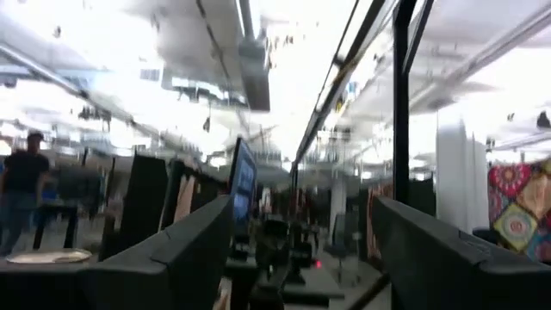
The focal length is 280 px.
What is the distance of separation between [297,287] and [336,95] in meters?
2.170

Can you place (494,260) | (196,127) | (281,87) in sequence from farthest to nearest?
(196,127) → (281,87) → (494,260)

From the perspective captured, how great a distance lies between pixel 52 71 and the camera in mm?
3603

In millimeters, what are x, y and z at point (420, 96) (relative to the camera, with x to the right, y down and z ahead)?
(1889, -818, 3671)

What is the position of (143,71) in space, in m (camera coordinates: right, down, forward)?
(-1.770, -1.130, 3.645)

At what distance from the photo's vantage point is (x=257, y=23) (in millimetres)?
2647

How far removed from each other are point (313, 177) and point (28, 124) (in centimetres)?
433.0

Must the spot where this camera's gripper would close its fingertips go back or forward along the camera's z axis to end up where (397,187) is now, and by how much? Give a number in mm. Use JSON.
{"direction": "forward", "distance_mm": 690}

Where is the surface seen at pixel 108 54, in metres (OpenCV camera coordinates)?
(-2.058, -1.249, 3.346)

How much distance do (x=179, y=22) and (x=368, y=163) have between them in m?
3.479

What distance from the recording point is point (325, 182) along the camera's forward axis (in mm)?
4630

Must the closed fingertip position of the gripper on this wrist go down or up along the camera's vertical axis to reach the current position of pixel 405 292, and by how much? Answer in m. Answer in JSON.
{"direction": "down", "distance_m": 0.022}

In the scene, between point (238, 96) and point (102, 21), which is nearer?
point (102, 21)

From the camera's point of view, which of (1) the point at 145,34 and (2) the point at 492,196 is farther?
(1) the point at 145,34

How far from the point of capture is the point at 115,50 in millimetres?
3265

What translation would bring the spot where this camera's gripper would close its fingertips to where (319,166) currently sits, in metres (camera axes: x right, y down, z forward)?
(0.693, 0.129, 4.588)

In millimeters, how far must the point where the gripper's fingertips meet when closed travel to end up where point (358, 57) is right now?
2247

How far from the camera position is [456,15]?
2510 mm

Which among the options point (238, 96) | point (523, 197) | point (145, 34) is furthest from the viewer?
point (238, 96)

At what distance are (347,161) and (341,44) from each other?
2.906m

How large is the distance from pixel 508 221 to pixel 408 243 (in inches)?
126.21

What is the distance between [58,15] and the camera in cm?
281.9

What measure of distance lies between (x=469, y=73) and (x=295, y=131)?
2.452 m

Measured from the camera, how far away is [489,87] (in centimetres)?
328.9

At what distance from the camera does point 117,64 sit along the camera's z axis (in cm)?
351.6

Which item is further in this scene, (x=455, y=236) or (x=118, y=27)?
(x=118, y=27)

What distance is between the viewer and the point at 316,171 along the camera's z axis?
4678 millimetres
